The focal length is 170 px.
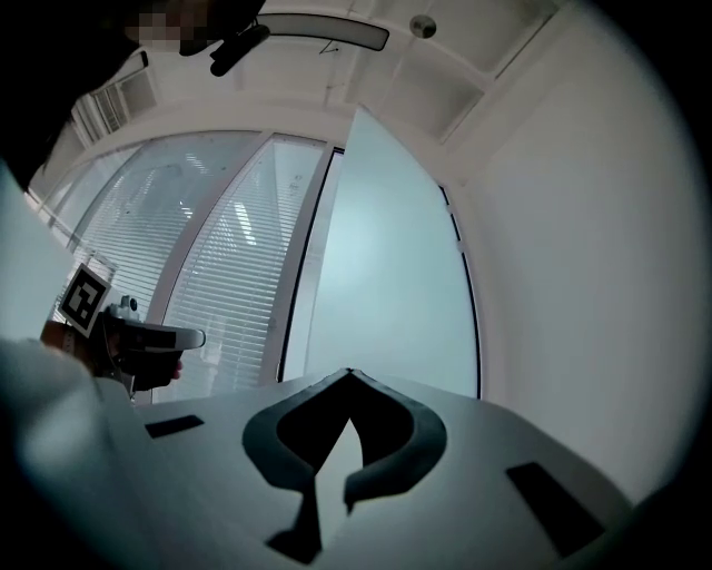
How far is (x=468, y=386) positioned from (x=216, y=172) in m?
1.63

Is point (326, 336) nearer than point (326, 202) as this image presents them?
Yes

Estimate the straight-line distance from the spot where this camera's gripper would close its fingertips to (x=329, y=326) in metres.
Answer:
0.13

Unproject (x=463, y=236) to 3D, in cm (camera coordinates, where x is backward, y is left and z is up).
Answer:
(-95.6, -70.1, 30.8)

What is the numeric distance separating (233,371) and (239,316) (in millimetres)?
175

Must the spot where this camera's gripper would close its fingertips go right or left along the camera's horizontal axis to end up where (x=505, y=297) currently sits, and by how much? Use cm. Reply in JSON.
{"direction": "right", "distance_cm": 88.4}

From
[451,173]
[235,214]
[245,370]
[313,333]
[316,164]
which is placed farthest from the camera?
[451,173]

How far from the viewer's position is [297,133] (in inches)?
35.40

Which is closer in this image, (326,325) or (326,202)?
(326,325)

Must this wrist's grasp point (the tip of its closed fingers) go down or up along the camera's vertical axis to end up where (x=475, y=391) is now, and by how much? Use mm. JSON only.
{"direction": "down", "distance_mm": 461}

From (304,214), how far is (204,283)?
47.5 centimetres

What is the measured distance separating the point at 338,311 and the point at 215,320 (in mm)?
489

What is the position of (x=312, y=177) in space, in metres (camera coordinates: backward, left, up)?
(-0.777, 0.224, 0.556)

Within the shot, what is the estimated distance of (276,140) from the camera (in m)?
0.85

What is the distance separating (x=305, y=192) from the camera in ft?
2.39

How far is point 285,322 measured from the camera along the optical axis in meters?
0.50

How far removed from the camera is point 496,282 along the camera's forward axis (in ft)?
2.80

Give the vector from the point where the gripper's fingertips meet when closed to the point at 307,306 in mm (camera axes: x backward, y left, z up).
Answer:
(-475, 162, -27)

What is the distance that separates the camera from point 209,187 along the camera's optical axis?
0.59m

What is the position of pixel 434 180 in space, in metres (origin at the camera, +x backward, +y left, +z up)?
(-1.134, -0.628, 0.817)

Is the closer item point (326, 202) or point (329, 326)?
point (329, 326)

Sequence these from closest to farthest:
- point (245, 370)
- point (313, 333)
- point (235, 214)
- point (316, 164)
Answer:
point (313, 333), point (245, 370), point (235, 214), point (316, 164)

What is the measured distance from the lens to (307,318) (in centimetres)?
56.9

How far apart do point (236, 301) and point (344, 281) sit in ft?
1.47

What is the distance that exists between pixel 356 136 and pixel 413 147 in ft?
4.33

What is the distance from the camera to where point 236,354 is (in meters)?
0.44

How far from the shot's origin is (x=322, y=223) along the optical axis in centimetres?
72.0
